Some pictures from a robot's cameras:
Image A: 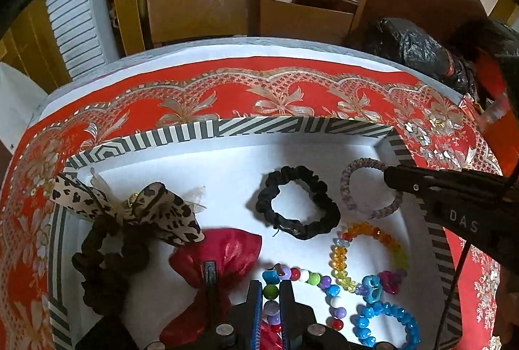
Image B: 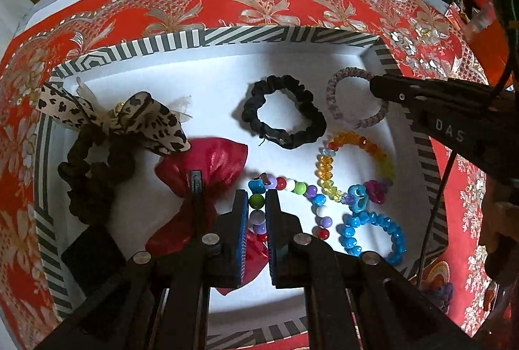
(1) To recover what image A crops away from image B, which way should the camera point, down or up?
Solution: Down
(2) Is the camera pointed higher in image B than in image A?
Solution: No
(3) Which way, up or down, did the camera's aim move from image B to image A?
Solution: Up
